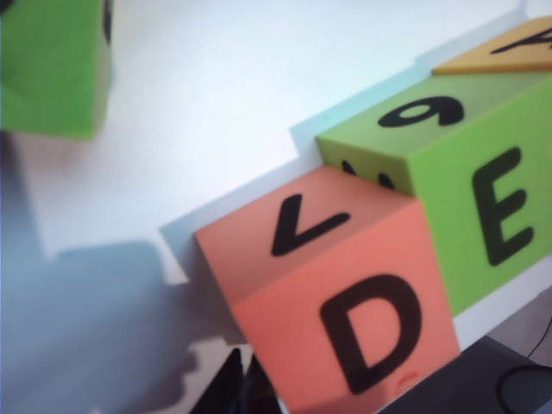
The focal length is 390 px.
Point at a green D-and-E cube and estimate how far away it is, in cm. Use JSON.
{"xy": [461, 141], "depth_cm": 9.3}
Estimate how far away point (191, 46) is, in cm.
11.1
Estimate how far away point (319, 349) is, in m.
0.087
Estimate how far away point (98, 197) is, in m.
0.113
